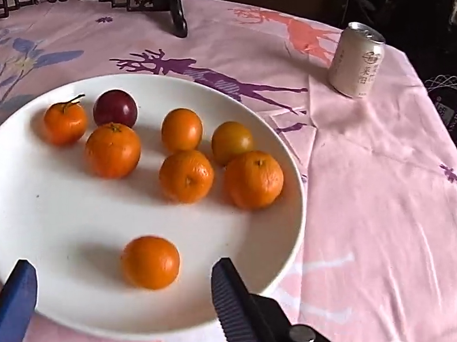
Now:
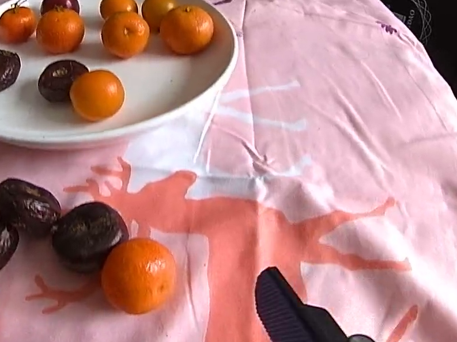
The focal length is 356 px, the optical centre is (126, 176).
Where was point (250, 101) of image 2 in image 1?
[302, 280]
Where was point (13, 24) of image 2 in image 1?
[60, 126]
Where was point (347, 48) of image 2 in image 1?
[407, 202]
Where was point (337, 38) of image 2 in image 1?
[399, 188]
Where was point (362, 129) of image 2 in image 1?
[401, 322]
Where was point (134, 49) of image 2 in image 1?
[193, 198]
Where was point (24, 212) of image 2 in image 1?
out of view
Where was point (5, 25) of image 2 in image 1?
[51, 124]
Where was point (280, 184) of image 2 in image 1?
out of view
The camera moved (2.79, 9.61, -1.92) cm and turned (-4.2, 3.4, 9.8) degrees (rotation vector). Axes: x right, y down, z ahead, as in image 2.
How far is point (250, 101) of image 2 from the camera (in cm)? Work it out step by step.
Match in image 1: (302, 280)
Lens distortion: too large to triangulate
Depth by eye ≈ 26.1 cm
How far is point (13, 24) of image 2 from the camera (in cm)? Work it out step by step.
Match in image 1: (60, 126)
Lens distortion: too large to triangulate
Depth by eye ≈ 31.2 cm
